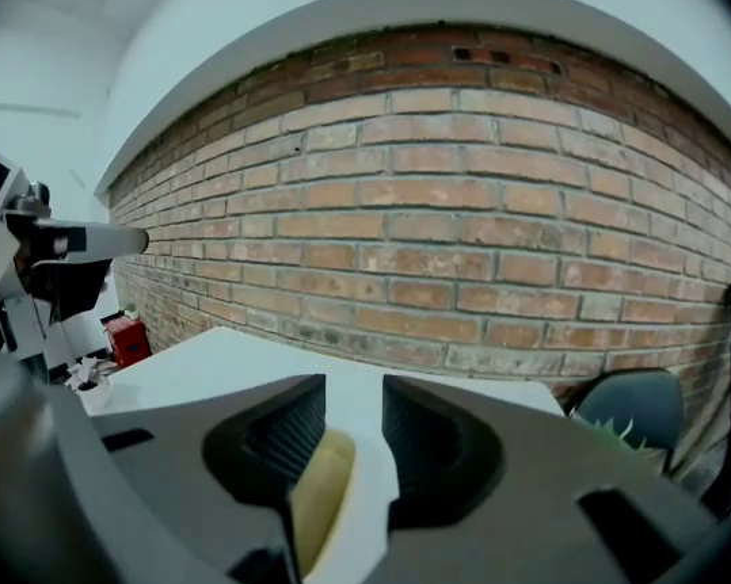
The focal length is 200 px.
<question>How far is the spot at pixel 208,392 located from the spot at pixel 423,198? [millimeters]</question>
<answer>roughly 492 millimetres</answer>
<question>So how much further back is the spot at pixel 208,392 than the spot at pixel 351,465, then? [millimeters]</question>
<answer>roughly 93 millimetres</answer>
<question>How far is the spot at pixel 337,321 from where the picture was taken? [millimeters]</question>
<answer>roughly 412 millimetres</answer>
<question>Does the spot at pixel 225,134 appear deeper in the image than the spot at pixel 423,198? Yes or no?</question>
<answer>yes</answer>
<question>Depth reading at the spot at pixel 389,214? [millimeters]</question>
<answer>roughly 333 millimetres</answer>
